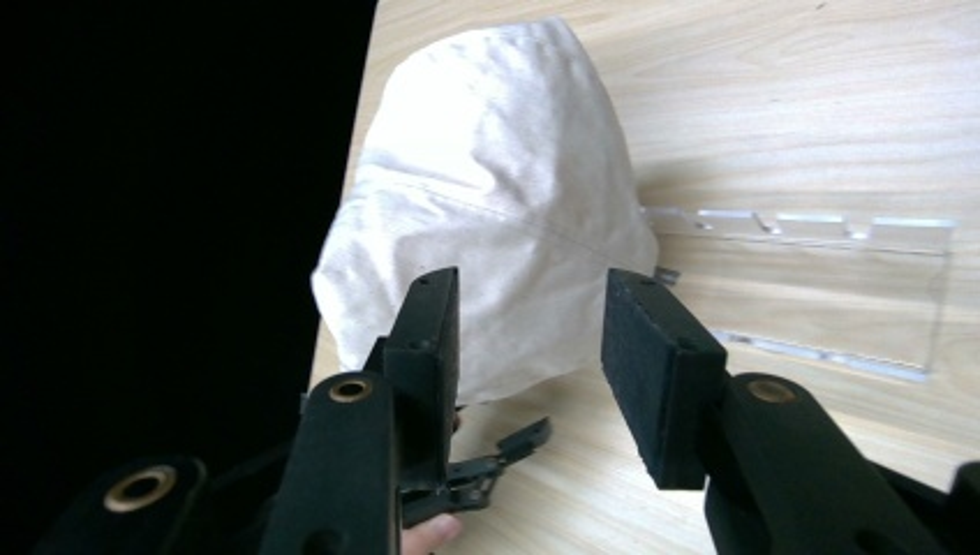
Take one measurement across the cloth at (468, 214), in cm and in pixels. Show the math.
Real size ≈ 19.7 cm
Edges: (415, 53), (526, 389)
Apparent size = √((526 − 415)² + (389 − 53)²) = 354 px
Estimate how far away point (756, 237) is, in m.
0.305
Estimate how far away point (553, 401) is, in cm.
39.9
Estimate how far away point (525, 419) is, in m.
0.414
